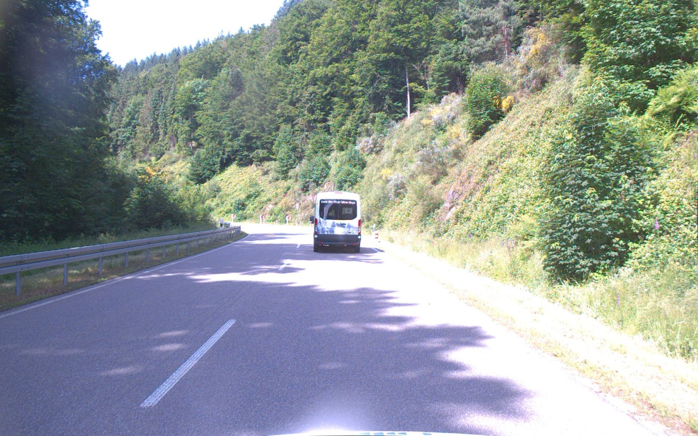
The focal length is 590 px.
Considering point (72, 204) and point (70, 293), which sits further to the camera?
point (72, 204)

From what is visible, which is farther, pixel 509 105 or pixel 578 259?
pixel 509 105

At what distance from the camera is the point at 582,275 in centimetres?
1231

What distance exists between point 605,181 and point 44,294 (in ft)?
37.5

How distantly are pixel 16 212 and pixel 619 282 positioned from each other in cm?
2131

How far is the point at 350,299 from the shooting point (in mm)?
10941

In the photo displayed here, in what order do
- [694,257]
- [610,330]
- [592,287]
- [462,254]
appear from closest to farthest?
1. [610,330]
2. [694,257]
3. [592,287]
4. [462,254]

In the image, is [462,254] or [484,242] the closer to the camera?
[462,254]

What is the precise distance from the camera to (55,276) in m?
14.6

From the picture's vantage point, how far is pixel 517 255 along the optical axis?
14863mm

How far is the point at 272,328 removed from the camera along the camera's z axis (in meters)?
8.00

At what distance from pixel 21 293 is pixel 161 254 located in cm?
1062

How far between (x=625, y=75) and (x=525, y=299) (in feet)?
37.7

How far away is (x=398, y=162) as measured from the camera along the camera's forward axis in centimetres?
6696

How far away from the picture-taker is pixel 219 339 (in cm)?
728

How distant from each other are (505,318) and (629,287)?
2.90 metres

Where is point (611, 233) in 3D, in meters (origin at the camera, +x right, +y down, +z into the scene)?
(5.55, 0.40, 12.68)

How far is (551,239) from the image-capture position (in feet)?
40.6

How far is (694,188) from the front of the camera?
39.8 feet

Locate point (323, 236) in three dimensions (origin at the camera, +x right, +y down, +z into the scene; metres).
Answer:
(-1.24, 0.84, 23.50)

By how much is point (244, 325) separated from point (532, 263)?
8.34 m

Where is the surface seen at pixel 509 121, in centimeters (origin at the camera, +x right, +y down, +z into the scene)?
(979, -561, 3710)

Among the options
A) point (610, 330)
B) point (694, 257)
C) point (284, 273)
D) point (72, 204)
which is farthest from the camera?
point (72, 204)
